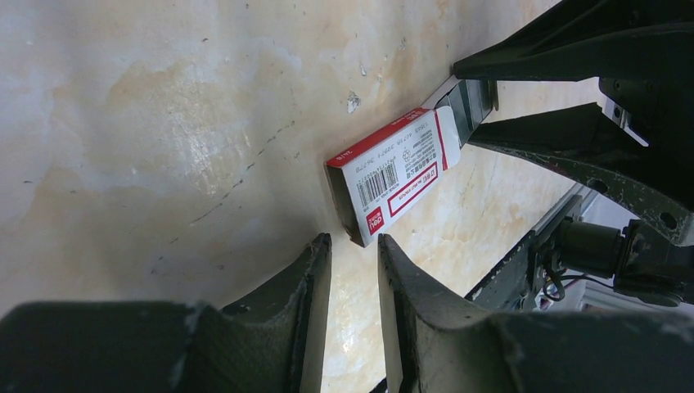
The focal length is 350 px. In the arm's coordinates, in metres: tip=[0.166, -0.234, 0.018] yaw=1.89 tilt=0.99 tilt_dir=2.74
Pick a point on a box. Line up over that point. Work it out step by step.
Box: at (384, 172)
Where the gripper would land: (334, 236)
Gap right in the image: about 0.019 m
Gap up in the image: about 0.029 m
Image right, in the arm's axes = (cos(yaw), sin(yaw)) = (cos(1.89), sin(1.89)) = (-0.314, 0.949)
Image up, in the arm's axes = (-sin(yaw), cos(yaw)) = (-0.949, -0.314)
Move = gap right * image right + gap up * image up = 0.019 * (-0.314, 0.949) + 0.029 * (-0.949, -0.314) = (-0.033, 0.009) m
Target = tip + move = (0.166, -0.234) + (-0.033, 0.009) = (0.133, -0.225) m
Length of the move = sqrt((-0.033)^2 + 0.009^2) = 0.034 m
Already lined up (within 0.02 m)? 0.034 >= 0.02, so no
